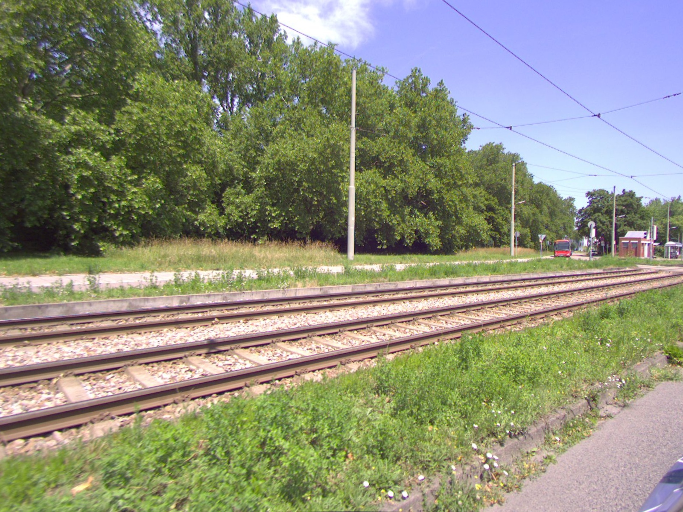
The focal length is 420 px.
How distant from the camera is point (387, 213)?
39.0m

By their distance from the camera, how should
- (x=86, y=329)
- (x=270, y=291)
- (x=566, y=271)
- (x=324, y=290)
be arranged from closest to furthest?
1. (x=86, y=329)
2. (x=270, y=291)
3. (x=324, y=290)
4. (x=566, y=271)

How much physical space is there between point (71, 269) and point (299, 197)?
29120mm

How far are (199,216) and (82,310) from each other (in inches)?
911

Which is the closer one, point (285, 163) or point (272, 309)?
point (272, 309)

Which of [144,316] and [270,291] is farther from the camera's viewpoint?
[270,291]

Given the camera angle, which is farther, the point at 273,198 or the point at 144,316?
the point at 273,198

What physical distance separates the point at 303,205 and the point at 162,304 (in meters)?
38.6

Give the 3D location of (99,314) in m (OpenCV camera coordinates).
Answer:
(-4.15, 0.97, 7.38)

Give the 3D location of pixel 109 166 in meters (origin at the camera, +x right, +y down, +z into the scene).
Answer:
(-12.27, -4.57, 22.75)

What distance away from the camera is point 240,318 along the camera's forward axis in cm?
753

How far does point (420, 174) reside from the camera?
4342 centimetres

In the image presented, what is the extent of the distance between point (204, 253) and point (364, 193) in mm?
22881

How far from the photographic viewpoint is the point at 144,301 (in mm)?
8599

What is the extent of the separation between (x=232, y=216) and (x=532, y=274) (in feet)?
90.2

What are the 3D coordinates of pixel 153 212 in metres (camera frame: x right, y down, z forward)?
(-11.44, -2.55, 26.04)

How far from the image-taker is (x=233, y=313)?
27.5 ft

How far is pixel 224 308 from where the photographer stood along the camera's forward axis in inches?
351

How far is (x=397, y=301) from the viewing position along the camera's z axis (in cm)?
1029

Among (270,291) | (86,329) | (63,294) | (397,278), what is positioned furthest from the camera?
(397,278)

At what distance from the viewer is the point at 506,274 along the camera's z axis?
18.6 m

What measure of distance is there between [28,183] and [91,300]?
1996 centimetres

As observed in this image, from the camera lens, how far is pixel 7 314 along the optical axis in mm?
7197
